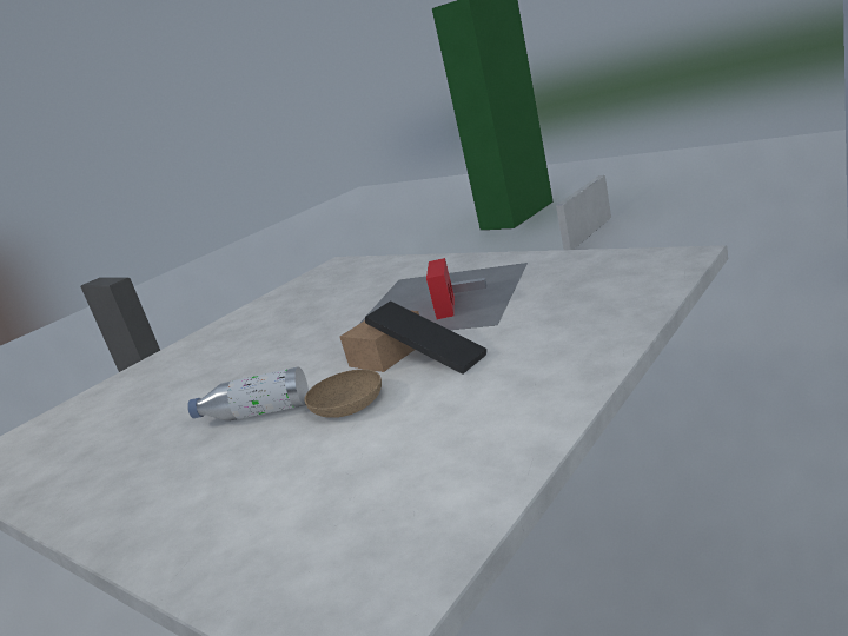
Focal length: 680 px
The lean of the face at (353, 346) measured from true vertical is 0 degrees.
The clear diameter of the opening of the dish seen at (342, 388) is 0.11 m.
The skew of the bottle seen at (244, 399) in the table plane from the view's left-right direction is 1 degree.
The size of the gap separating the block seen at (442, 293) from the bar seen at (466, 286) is 0.02 m.
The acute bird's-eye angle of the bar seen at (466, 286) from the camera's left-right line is 13 degrees.
